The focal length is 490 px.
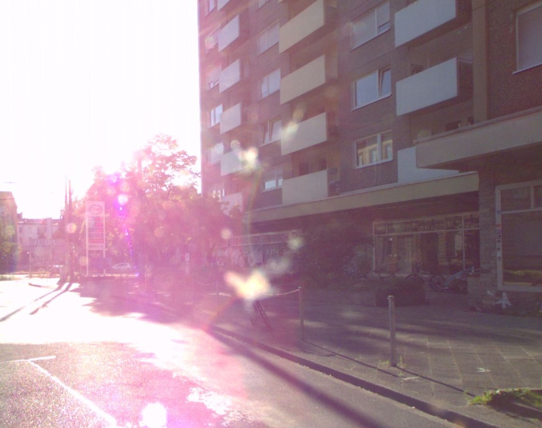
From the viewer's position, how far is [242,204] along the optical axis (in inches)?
1247

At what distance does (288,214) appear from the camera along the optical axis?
87.2ft

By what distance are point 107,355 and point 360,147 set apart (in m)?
20.5

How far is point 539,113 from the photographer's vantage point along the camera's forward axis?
11336 millimetres

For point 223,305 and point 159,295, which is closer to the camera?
point 223,305

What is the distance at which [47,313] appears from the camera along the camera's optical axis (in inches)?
550

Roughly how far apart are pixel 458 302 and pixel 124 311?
33.7ft

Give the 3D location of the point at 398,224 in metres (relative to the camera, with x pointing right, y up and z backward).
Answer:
(5.31, -0.59, -24.92)

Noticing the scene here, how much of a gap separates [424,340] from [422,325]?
6.31ft

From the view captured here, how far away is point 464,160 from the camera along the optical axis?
1272 centimetres

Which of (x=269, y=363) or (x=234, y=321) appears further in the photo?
(x=234, y=321)

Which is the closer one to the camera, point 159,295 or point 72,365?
point 72,365

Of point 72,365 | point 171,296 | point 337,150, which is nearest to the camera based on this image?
point 72,365

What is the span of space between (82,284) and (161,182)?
1846 cm

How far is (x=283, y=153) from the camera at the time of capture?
93.4ft

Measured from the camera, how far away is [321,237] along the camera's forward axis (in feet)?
60.3

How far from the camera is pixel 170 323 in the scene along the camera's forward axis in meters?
12.5

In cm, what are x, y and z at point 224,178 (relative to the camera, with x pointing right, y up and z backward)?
(-347, 245, -3501)

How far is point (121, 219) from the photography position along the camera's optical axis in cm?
5434

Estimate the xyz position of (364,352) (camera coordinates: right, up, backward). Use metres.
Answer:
(1.34, -2.14, -8.19)

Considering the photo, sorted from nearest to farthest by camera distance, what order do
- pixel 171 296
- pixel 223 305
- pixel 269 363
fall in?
pixel 269 363 < pixel 223 305 < pixel 171 296

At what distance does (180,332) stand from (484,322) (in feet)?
20.9

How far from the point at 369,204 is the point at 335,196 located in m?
3.60
